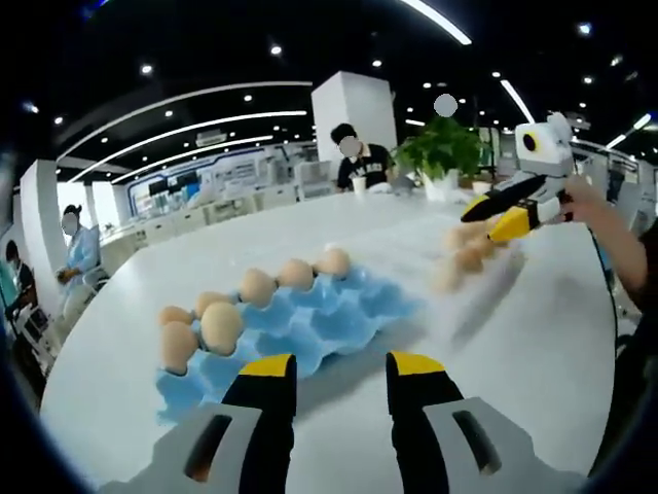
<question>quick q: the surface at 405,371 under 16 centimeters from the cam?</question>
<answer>Yes.</answer>
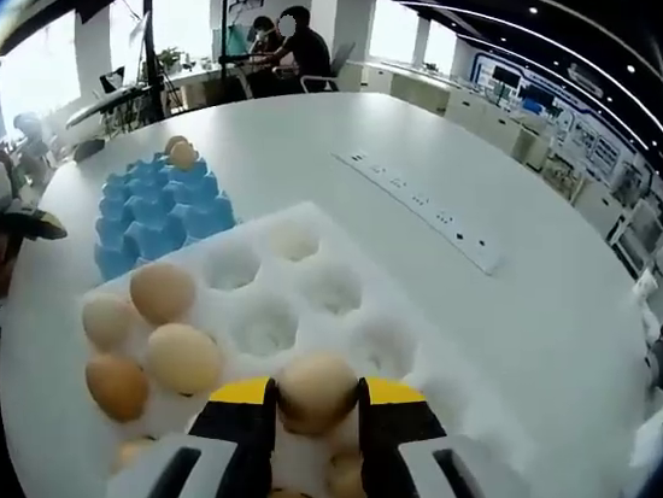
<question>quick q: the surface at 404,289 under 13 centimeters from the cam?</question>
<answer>No.</answer>
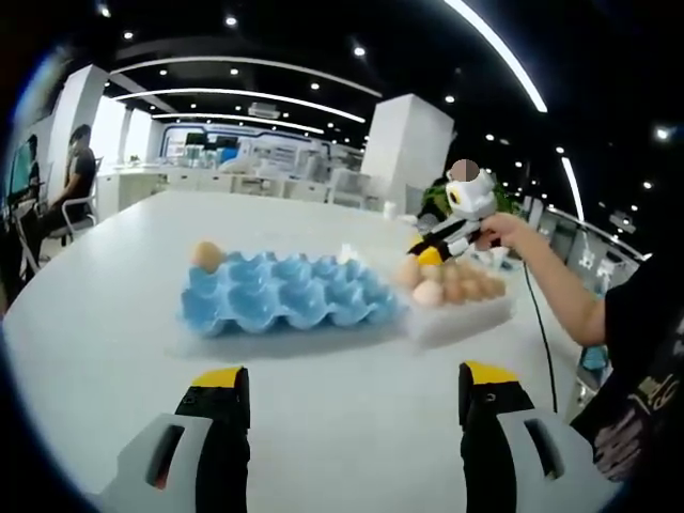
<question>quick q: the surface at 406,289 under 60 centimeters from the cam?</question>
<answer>Yes.</answer>
